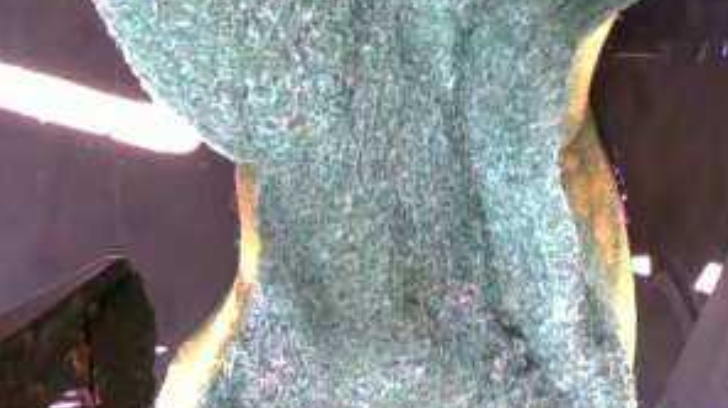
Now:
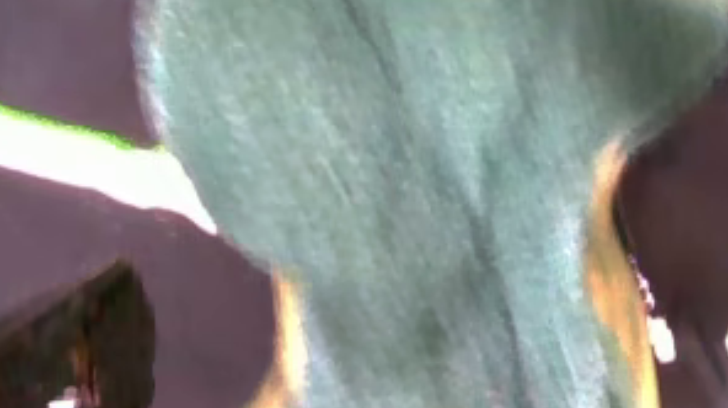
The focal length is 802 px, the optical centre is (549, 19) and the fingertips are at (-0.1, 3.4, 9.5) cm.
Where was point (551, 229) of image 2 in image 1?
[525, 99]
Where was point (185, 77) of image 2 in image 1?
out of view
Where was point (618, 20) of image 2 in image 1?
out of view
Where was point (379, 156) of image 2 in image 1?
[335, 13]
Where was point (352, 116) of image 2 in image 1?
out of view
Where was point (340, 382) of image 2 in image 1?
[299, 268]
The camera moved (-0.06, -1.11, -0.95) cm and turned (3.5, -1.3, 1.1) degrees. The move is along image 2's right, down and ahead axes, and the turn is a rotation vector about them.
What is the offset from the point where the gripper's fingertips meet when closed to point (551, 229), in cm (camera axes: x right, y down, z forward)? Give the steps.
Same point in image 1: (525, 99)
Lens distortion: small
Without the rotation = (525, 99) rotated by (-3.5, 1.3, -1.1) degrees = (545, 149)
Disparity in y = 149 − 229 = -80 px
Pixels from centre = 149 − 19 = 130 px
Depth = (focal length × move down − pixels from centre × move ahead) ÷ disparity = (802 × (-1.11) − 130 × (-0.95)) ÷ (-80) = (-890.22 − (-123.5)) ÷ (-80) = -766.72 ÷ (-80) = 9.6 cm
Right of the camera = (x − centre x) × depth ÷ focal length = (551 − 549) × 9.6 ÷ 802 = 0.0 cm
Down from the camera = (y − centre y) × depth ÷ focal length = (229 − 19) × 9.6 ÷ 802 = 2.5 cm
From the fingertips = (right, down, depth) − fingertips = (0.0, 2.5, 9.6) − (-0.1, 3.4, 9.5) = (0.1, -0.9, 0.1) cm
If I closed now, would that point be between the fingertips? yes
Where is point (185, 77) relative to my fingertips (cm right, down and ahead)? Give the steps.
Same point in image 1: out of view, so can't triangulate
Depth ≈ 8.8 cm
Right of the camera = (x − centre x) × depth ÷ focal length = (185 − 549) × 8.8 ÷ 802 = -4.0 cm
Down from the camera = (y − centre y) × depth ÷ focal length = (77 − 19) × 8.8 ÷ 802 = 0.6 cm
From the fingertips = (right, down, depth) − fingertips = (-4.0, 0.6, 8.8) − (-0.1, 3.4, 9.5) = (-3.9, -2.8, -0.7) cm
If I closed now, would that point be between the fingertips? no
